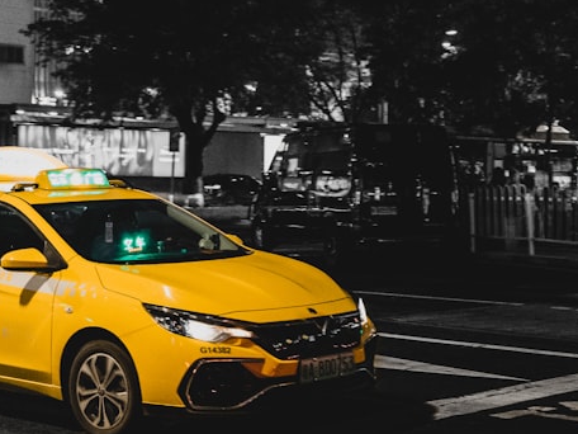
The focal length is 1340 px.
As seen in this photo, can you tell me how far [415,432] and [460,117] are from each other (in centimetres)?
2737

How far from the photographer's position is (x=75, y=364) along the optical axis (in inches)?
307

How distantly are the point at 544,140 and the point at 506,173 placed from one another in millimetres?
9250

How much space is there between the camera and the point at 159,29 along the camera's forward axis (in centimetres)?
4390

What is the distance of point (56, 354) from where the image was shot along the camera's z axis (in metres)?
7.89

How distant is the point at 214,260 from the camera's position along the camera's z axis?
828 centimetres

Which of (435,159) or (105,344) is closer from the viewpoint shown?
(105,344)

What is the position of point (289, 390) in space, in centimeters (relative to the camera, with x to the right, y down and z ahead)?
(0, 95, 746)

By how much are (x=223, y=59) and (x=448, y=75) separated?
12095mm

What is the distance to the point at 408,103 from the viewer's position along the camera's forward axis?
3349 cm

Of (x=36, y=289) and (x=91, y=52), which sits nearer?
(x=36, y=289)

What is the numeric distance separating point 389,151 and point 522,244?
5.13 metres

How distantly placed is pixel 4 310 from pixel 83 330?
2.35 ft

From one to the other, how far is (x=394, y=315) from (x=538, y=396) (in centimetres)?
513

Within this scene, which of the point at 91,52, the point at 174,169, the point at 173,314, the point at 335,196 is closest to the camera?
the point at 173,314

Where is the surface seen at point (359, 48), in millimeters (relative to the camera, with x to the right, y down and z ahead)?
(1809, -4321, 34547)

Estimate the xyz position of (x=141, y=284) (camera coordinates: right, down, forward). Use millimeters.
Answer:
(-834, 383, 7579)

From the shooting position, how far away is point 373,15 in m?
33.3

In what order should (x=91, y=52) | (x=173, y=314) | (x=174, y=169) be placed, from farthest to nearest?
(x=174, y=169), (x=91, y=52), (x=173, y=314)

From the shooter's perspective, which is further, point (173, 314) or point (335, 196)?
point (335, 196)

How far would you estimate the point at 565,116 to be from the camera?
115 ft

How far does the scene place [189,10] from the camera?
43616 millimetres

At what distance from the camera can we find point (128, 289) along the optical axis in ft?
24.9
